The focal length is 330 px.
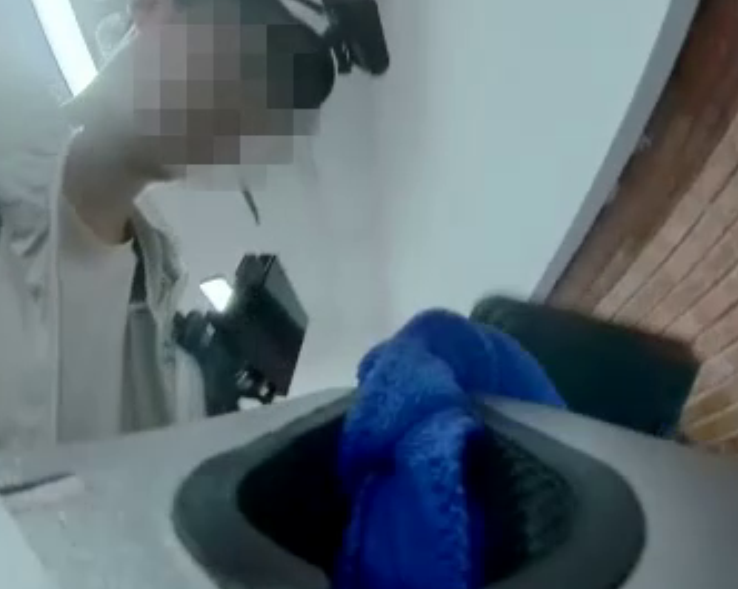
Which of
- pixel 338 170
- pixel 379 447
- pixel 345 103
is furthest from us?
pixel 338 170

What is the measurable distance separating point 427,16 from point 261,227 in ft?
6.15

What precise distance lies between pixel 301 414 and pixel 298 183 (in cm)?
228.9

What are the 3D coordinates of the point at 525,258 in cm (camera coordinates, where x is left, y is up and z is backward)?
(-46.7, 9.6, -93.7)

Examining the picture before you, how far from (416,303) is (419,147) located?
3.957 ft

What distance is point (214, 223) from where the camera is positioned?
227.5 centimetres

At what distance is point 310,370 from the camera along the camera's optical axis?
419.7cm

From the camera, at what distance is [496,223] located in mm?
1017

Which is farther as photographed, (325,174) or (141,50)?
(325,174)

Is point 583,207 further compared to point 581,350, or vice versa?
point 583,207

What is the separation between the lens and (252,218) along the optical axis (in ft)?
7.69

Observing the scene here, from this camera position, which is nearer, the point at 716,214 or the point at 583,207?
the point at 716,214

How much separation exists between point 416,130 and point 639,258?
106.4 centimetres

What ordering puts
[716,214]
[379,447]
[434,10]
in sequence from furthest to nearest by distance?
[434,10]
[716,214]
[379,447]

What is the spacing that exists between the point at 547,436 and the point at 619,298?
94.9 centimetres

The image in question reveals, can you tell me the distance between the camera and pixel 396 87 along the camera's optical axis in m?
1.41

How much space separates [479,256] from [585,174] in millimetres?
644

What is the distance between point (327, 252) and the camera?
9.385 feet

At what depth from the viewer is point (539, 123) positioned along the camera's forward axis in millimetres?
662

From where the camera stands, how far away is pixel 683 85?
0.39 meters

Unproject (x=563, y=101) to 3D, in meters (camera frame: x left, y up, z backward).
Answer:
(-0.410, 0.400, -0.561)

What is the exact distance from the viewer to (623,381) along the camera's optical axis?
11.8 cm

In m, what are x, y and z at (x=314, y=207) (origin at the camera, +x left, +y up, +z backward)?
(0.409, 0.624, -2.414)
